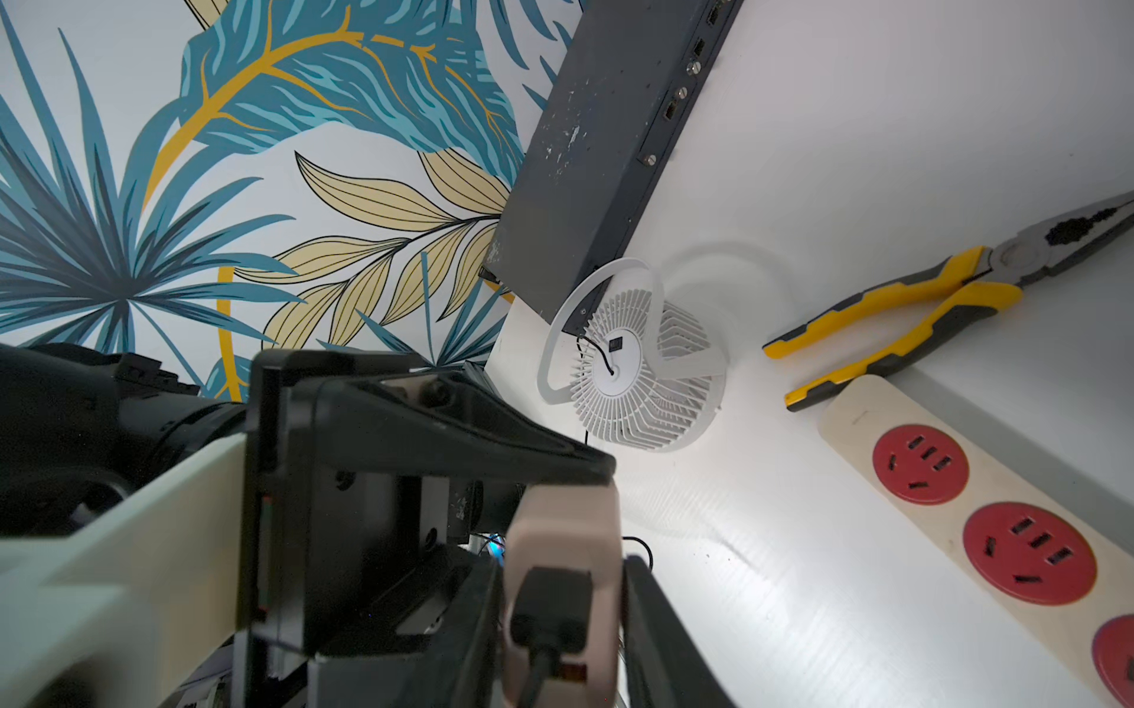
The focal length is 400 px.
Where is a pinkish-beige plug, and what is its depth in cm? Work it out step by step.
Location: (565, 532)
Endpoints: (502, 595), (621, 595)
Apparent size = 621 - 502 = 119 px
Real size: about 2.4 cm
Distance = focal length * real size / apparent size = 400 * 2.4 / 119 = 8.1 cm
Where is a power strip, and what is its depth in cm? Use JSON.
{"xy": [993, 491], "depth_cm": 18.1}
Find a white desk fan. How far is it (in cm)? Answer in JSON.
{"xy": [633, 367], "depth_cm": 32.1}
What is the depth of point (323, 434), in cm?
10.5
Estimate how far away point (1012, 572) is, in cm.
17.0
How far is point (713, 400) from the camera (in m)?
0.324
